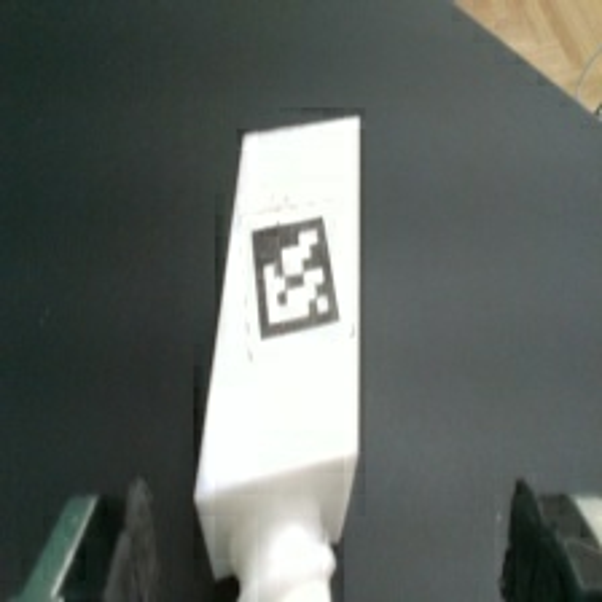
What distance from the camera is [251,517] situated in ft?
0.31

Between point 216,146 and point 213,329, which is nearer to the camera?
point 213,329

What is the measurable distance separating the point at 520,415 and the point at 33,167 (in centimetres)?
18.3

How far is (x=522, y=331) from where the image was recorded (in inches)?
5.90

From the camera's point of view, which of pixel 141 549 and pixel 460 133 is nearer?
pixel 141 549

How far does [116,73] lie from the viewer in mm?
183

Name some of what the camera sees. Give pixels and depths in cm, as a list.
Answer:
- tan strip [552,41]: 144.9 cm

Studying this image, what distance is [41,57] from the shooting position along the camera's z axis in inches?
7.26

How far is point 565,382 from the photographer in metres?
0.14

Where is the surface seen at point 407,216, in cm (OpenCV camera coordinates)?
(4.0, -1.8, 16.5)

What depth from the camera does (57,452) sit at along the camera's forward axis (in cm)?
12.6

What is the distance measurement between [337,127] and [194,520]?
7.7 cm

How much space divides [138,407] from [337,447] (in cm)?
7.0

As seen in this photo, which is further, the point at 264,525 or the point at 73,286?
the point at 73,286

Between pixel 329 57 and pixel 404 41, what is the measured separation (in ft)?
0.12

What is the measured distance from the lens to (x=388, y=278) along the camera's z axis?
155mm

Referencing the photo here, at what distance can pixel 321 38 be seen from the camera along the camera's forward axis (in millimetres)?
200

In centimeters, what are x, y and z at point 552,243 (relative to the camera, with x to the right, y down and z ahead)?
(9.5, -1.2, 16.4)
